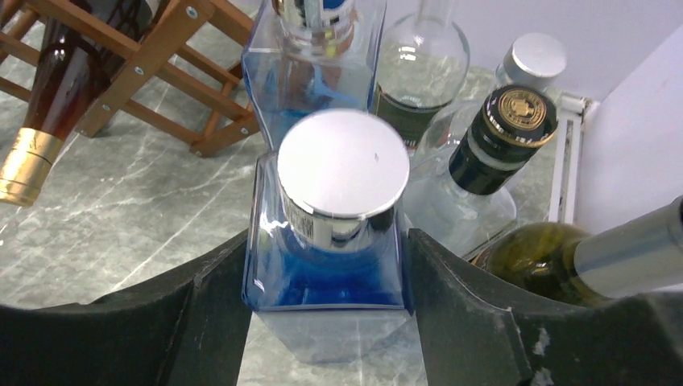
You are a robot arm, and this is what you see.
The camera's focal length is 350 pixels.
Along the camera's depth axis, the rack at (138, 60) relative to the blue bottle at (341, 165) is farther.
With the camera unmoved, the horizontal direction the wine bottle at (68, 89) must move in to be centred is right.
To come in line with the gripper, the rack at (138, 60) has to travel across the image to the right.
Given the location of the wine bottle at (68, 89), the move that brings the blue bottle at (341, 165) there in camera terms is 0.25 m to the left, 0.08 m up and 0.21 m forward.
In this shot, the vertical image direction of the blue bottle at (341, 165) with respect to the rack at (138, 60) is down.
